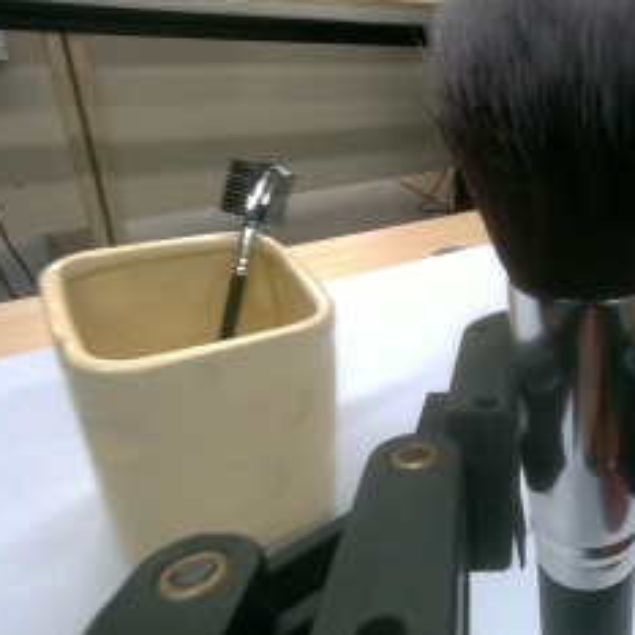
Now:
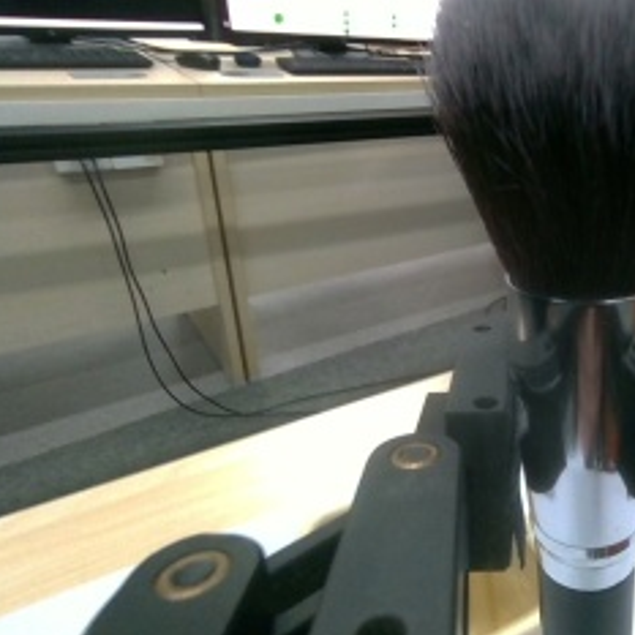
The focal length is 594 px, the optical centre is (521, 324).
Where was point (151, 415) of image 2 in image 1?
hidden
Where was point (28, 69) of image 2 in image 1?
out of view
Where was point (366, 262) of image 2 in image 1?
hidden
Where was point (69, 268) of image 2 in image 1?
out of view
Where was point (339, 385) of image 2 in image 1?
hidden
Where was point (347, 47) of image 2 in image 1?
out of view
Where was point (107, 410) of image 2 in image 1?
out of view
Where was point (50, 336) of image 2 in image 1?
out of view
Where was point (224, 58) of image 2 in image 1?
out of view
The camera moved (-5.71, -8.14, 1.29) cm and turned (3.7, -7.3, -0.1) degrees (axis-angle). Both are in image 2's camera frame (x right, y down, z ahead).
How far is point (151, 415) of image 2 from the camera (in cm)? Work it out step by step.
Match in image 1: hidden, so can't triangulate
Estimated depth ≈ 137.9 cm
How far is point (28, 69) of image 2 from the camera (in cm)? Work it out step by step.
Match in image 1: out of view, so can't triangulate
Estimated depth ≈ 110.0 cm
